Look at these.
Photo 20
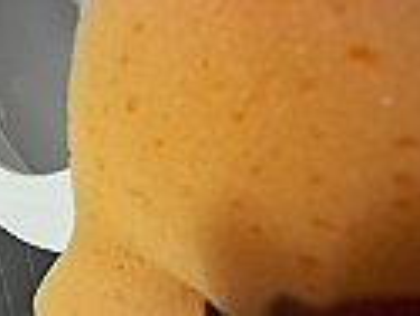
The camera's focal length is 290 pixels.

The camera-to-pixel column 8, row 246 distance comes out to 76.1 centimetres.
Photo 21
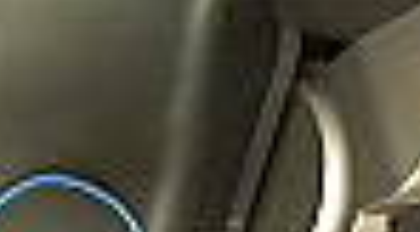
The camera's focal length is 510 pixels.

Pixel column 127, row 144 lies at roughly 27.3 centimetres from the camera.
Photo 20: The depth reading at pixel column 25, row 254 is 80.6 centimetres.
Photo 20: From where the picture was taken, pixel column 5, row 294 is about 77.2 centimetres away.
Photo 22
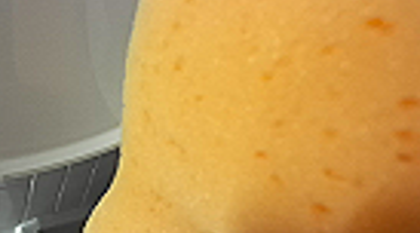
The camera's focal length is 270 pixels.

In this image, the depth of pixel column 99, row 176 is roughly 77.8 centimetres.
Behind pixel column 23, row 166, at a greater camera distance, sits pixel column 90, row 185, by 53.6 centimetres.
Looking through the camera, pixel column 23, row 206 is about 64.6 centimetres away.
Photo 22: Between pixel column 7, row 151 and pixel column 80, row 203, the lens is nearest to pixel column 7, row 151.
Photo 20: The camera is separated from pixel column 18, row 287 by 80.3 centimetres.
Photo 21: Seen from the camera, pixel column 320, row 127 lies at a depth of 24.1 centimetres.
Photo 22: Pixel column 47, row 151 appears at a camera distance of 25.6 centimetres.
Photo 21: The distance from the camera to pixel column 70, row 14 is 25.2 centimetres.
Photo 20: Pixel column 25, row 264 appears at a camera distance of 81.1 centimetres.
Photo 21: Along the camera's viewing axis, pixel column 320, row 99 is 25.1 centimetres out.
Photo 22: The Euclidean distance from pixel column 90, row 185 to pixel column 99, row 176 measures 3.7 centimetres.
